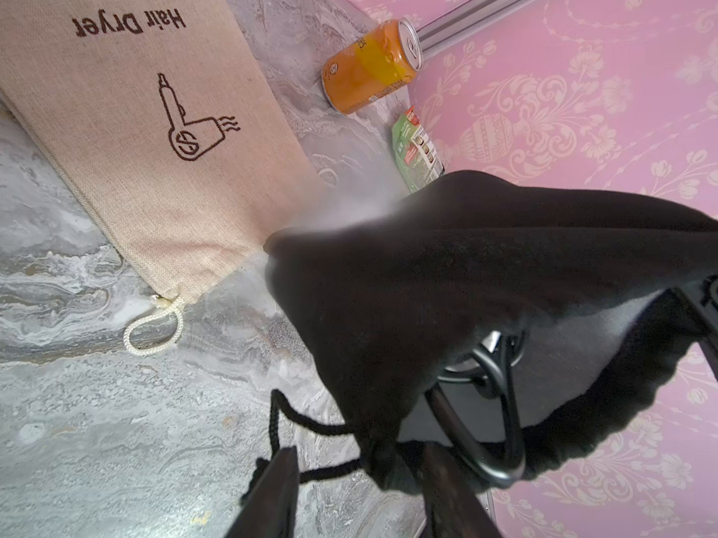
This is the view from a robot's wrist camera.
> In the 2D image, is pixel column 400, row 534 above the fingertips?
No
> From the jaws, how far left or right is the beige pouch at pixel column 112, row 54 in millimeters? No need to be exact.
Left by 178 millimetres
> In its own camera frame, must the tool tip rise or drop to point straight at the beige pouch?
Up
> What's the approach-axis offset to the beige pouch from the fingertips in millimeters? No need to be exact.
220 millimetres
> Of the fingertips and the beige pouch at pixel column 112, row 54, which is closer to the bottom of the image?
The fingertips
